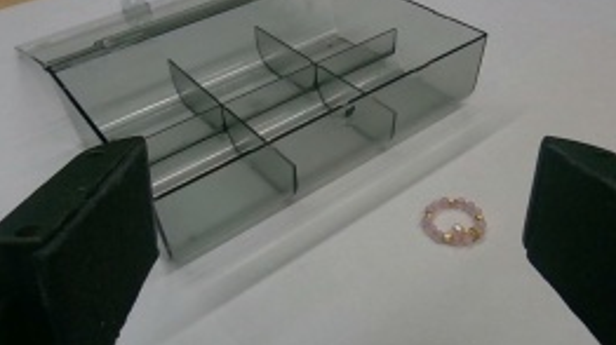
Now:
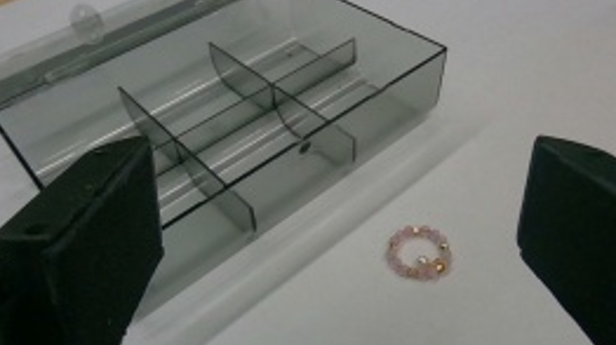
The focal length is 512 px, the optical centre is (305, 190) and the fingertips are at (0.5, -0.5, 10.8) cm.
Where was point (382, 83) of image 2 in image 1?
[422, 63]
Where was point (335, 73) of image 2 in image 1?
[373, 62]
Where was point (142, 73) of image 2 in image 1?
[192, 52]
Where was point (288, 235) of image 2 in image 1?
[326, 201]
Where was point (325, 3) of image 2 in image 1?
out of view
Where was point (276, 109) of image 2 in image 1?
[317, 89]
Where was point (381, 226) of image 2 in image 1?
[418, 196]
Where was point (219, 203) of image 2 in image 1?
[257, 166]
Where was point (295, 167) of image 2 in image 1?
[334, 135]
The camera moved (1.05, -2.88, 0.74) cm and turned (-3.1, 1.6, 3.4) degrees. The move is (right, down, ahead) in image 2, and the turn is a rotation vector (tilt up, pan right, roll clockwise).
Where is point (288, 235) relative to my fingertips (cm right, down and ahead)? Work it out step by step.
Same point in image 1: (326, 201)
Lens distortion: small
Corrected for the turn = (326, 201) rotated by (3.1, -1.6, -3.4) degrees = (311, 172)
Disparity in y = 172 - 235 = -63 px
Pixels from centre = 172 - 190 = -18 px
Depth = (focal length × move down - pixels from centre × move ahead) / disparity = (512 × (-2.88) - (-18) × 0.74) / (-63) = (-1474.56 - (-13.32)) / (-63) = -1461.24 / (-63) = 23.2 cm
Right of the camera = (x - centre x) × depth / focal length = (288 - 305) × 23.2 / 512 = -0.8 cm
Down from the camera = (y - centre y) × depth / focal length = (235 - 190) × 23.2 / 512 = 2.0 cm
From the fingertips = (right, down, depth) - fingertips = (-0.8, 2.0, 23.2) - (0.5, -0.5, 10.8) = (-1.3, 2.5, 12.4) cm
Between the fingers? no
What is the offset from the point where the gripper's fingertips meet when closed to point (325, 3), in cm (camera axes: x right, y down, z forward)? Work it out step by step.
Same point in image 1: out of view, so can't triangulate
Estimated depth ≈ 29.2 cm
Right of the camera = (x - centre x) × depth / focal length = (325 - 305) × 29.2 / 512 = 1.1 cm
Down from the camera = (y - centre y) × depth / focal length = (3 - 190) × 29.2 / 512 = -10.7 cm
From the fingertips = (right, down, depth) - fingertips = (1.1, -10.7, 29.2) - (0.5, -0.5, 10.8) = (0.6, -10.2, 18.4) cm
Between the fingers? no
